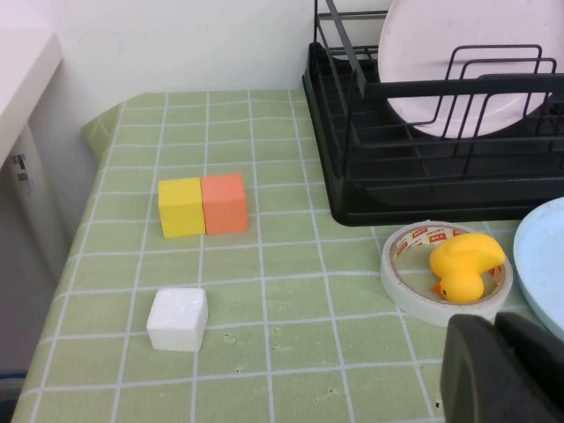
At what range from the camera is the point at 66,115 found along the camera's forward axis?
703mm

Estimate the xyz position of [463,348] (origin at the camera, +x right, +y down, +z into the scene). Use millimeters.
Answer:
(34, 24, 99)

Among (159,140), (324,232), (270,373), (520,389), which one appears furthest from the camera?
(159,140)

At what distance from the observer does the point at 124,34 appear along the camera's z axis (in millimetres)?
639

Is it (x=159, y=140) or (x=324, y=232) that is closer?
(x=324, y=232)

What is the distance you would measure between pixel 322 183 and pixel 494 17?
212mm

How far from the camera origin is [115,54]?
654mm

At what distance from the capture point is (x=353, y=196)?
0.455 meters

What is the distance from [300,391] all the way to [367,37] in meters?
0.479

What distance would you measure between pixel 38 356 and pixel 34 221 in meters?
0.352

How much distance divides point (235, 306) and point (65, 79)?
0.432m

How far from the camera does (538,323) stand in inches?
15.14

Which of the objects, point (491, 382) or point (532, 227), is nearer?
point (491, 382)

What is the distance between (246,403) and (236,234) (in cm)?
16.3

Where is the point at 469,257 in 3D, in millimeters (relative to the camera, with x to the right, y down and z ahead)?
(138, 28, 388)

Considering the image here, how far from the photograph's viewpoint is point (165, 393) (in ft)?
1.127

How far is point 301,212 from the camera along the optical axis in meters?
0.485

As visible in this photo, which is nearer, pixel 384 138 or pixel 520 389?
pixel 520 389

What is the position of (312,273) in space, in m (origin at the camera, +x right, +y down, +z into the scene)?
(0.027, 0.044, 0.425)

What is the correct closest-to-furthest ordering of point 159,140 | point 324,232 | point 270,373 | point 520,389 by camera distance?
point 520,389 < point 270,373 < point 324,232 < point 159,140

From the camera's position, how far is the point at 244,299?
1.329ft

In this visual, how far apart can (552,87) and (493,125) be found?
13.2 centimetres

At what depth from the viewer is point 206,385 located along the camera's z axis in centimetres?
34.8
